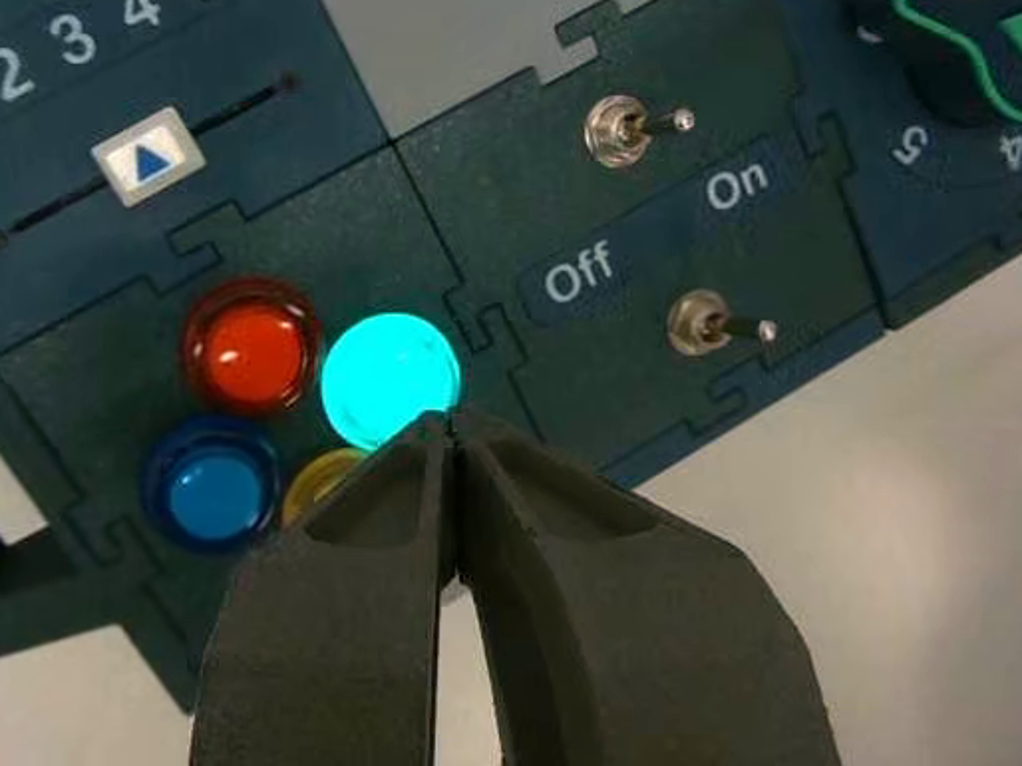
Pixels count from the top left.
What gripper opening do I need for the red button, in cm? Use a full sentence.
For the red button, the width is 2.8 centimeters.

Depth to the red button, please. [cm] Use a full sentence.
The z-distance from the camera to the red button is 18.6 centimeters.

